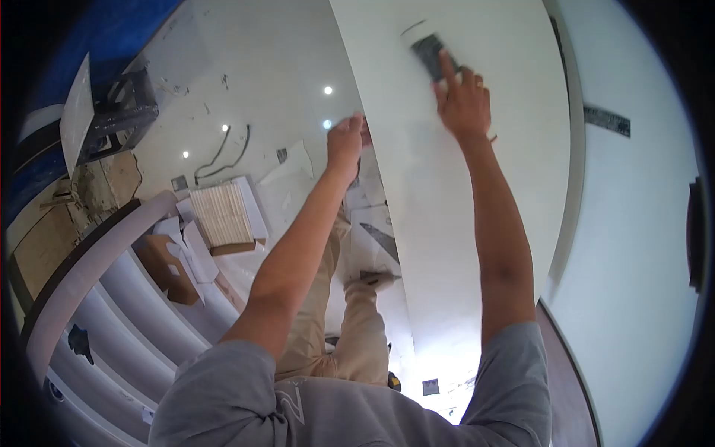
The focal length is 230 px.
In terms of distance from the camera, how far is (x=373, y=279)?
111.6cm

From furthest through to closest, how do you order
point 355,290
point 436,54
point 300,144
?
1. point 355,290
2. point 300,144
3. point 436,54

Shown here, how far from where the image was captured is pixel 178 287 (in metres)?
0.907

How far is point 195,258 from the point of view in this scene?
87.5 cm

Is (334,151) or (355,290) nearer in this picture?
(334,151)

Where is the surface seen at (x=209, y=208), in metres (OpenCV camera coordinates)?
(-0.687, -0.119, 0.909)

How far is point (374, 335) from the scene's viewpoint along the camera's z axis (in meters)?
0.633

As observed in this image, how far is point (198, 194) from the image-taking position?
0.876m

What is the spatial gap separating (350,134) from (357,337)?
0.520 m

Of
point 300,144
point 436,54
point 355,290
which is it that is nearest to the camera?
point 436,54

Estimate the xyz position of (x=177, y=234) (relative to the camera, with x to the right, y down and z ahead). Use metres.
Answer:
(-0.803, 0.001, 0.793)

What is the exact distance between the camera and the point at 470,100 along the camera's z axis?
28.2 cm

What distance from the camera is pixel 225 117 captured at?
743 millimetres

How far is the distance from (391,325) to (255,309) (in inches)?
47.92

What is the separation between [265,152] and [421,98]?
2.304 feet

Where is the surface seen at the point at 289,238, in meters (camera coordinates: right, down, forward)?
(-0.095, 0.006, 0.317)

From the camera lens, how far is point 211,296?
3.528 feet

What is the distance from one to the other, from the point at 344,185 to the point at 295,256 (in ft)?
0.432

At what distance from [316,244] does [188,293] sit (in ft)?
3.504

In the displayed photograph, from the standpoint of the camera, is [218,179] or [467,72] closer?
[467,72]

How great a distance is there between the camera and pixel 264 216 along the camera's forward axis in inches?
37.45

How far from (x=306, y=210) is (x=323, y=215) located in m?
0.026
